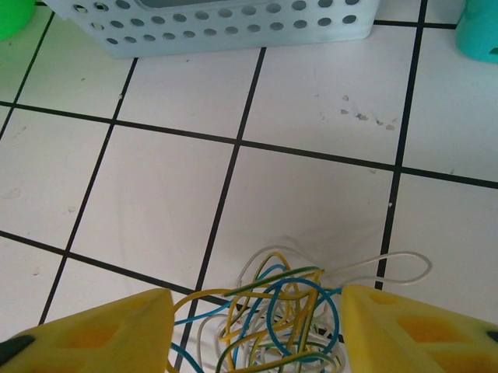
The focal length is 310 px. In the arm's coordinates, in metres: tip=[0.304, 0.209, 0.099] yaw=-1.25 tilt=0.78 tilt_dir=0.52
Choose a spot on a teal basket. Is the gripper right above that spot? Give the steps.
Teal basket: at (476, 36)
Going straight down, the gripper lands at: (283, 294)
Error right in the picture ≈ 0.113 m
Error up in the picture ≈ 0.130 m
Picture right, in the arm's axes = (cos(yaw), sin(yaw)) = (cos(-1.25), sin(-1.25)) = (0.315, -0.949)
Picture up, in the arm's axes = (-sin(yaw), cos(yaw)) = (0.949, 0.315)
Move = error right × picture right + error up × picture up = 0.113 × (0.315, -0.949) + 0.130 × (0.949, 0.315) = (0.159, -0.066) m
Target = tip + move = (0.304, 0.209) + (0.159, -0.066) = (0.463, 0.143) m
Distance to move = √(0.159² + (-0.066)²) = 0.172 m
Lined up (within 0.02 m)? 0.172 ≥ 0.02, so no
